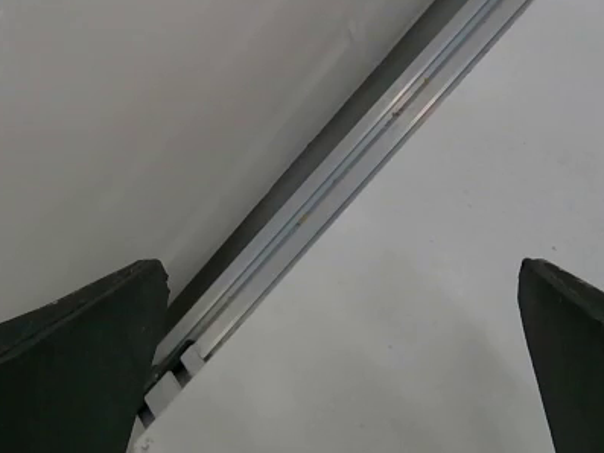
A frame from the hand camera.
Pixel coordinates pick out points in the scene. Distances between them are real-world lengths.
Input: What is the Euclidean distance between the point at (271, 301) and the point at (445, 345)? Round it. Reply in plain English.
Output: Straight-line distance, the point at (271, 301) to the point at (445, 345): 4 inches.
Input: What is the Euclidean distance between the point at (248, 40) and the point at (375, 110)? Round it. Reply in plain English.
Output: Straight-line distance, the point at (248, 40) to the point at (375, 110): 3 inches.
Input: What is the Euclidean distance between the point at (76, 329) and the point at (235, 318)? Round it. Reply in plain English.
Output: Straight-line distance, the point at (76, 329) to the point at (235, 318): 8 inches.
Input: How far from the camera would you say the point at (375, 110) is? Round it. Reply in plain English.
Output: The camera sees the point at (375, 110) at a depth of 12 inches.
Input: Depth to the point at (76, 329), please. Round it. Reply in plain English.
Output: The distance from the camera to the point at (76, 329) is 4 inches.
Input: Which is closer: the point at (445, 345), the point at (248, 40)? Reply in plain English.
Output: Between the point at (248, 40) and the point at (445, 345), the nearer to the camera turns out to be the point at (445, 345).
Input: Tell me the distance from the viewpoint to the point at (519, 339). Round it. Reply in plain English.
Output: The point at (519, 339) appears at a camera distance of 9 inches.
